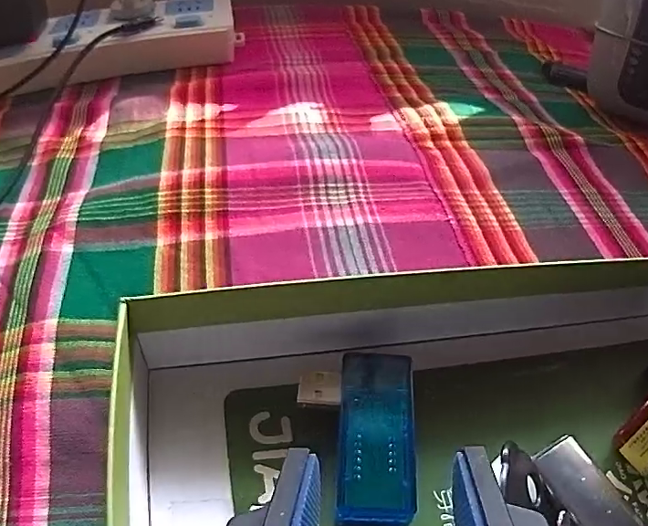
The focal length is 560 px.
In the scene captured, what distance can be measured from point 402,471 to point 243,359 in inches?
2.55

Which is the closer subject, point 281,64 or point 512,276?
point 512,276

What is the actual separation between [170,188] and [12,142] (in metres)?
0.122

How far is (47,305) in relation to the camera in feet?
0.644

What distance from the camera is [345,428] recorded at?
0.500ft

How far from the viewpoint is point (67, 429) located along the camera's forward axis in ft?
0.535

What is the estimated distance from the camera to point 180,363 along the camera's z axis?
0.178m

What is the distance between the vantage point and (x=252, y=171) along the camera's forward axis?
0.839 feet

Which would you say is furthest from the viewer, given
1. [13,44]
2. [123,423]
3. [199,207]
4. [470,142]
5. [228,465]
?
[13,44]

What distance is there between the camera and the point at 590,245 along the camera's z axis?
243mm

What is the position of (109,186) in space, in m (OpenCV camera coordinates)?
(-0.100, -0.037, 0.247)

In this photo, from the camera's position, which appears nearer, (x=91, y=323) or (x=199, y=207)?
(x=91, y=323)

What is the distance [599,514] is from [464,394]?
6.1 cm

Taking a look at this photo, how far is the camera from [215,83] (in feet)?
1.064

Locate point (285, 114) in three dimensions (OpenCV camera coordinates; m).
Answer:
(-0.022, -0.082, 0.302)

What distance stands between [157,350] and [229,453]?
0.040 metres

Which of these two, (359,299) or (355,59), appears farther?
(355,59)

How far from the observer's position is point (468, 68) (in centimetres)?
37.1

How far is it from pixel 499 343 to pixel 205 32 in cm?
26.3

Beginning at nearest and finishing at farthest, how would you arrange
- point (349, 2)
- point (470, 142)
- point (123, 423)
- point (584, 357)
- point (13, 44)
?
point (123, 423) → point (584, 357) → point (470, 142) → point (13, 44) → point (349, 2)

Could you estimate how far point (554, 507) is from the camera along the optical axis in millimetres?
142

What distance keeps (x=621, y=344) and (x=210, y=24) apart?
0.301 meters

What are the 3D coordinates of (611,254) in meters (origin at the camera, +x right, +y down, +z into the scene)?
(0.134, -0.006, 0.240)
